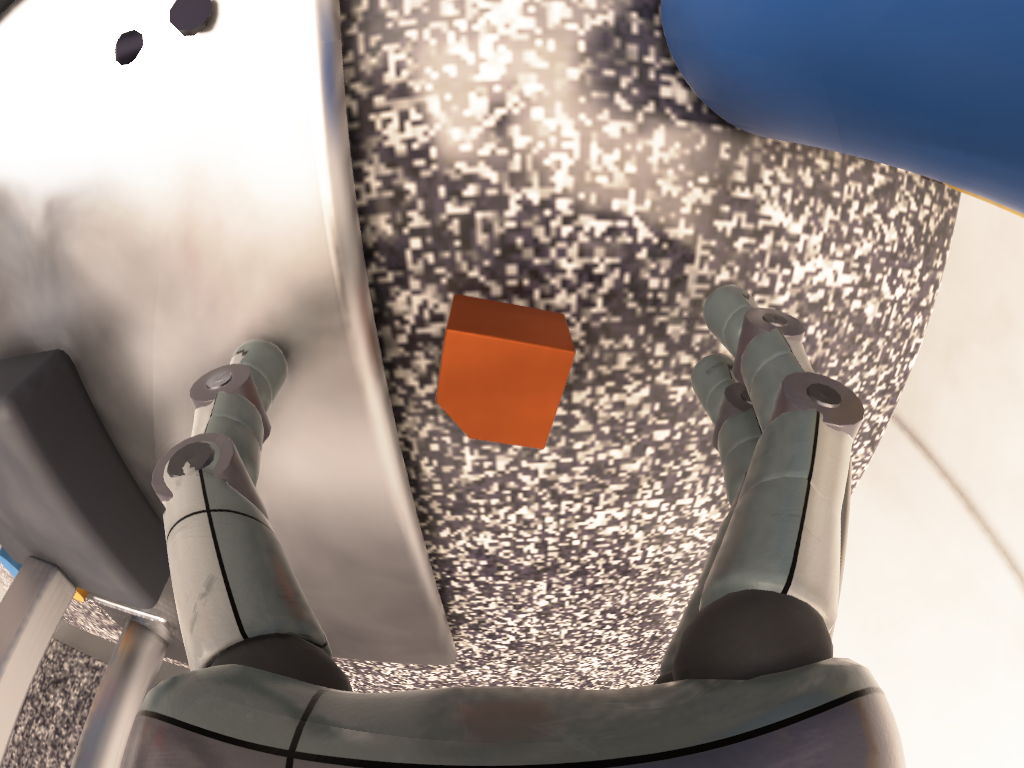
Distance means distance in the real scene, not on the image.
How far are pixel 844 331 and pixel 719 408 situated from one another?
0.088 meters

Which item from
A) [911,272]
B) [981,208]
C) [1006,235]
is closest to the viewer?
[911,272]

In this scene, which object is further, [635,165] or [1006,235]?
[1006,235]

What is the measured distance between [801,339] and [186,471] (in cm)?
13.5

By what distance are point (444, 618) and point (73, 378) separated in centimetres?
21.9

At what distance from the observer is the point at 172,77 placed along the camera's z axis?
0.266 ft

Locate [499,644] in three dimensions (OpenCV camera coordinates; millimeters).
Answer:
(-8, 174, 272)

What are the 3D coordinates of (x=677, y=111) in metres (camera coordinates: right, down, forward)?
(0.048, -0.079, 0.110)

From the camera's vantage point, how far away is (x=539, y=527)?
0.203 metres

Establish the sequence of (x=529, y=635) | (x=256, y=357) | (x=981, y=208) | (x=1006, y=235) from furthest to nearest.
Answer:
(x=981, y=208)
(x=1006, y=235)
(x=529, y=635)
(x=256, y=357)

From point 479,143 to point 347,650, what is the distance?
11.29 inches

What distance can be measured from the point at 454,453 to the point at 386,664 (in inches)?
9.17

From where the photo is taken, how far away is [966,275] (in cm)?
75.1

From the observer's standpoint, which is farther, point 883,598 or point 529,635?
point 883,598

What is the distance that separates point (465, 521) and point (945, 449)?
1.405 m

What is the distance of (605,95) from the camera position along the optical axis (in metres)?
0.109

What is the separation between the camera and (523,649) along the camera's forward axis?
10.91 inches

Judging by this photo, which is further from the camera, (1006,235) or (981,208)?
(981,208)

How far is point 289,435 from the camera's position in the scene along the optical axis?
14.8cm

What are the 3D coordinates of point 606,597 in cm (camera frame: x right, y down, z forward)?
(5.5, 12.3, 24.1)

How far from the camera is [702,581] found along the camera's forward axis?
72 mm

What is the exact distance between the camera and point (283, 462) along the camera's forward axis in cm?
15.5

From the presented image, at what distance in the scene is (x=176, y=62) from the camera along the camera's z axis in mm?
79
